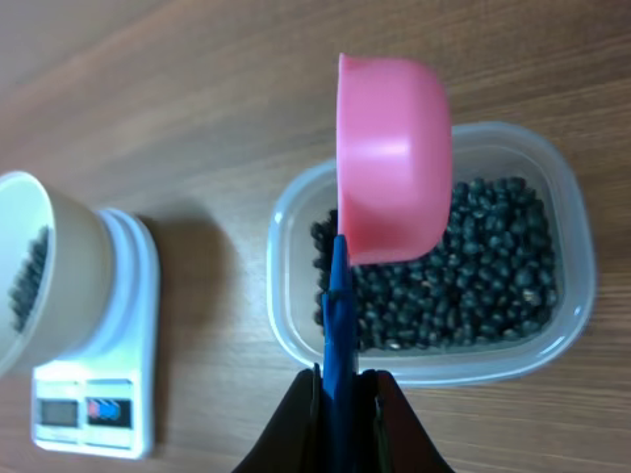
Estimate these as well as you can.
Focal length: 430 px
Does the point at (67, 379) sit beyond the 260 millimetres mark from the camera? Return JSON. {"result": true}
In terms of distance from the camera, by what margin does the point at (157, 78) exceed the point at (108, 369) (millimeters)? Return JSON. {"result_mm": 97}
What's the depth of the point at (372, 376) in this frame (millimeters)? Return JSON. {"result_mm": 87}
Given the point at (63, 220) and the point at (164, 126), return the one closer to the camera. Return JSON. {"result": "point at (63, 220)"}
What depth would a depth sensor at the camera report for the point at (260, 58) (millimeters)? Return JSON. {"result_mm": 397}
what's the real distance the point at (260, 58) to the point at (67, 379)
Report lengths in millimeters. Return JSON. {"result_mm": 346}
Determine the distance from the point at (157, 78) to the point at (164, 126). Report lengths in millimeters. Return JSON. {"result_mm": 68}
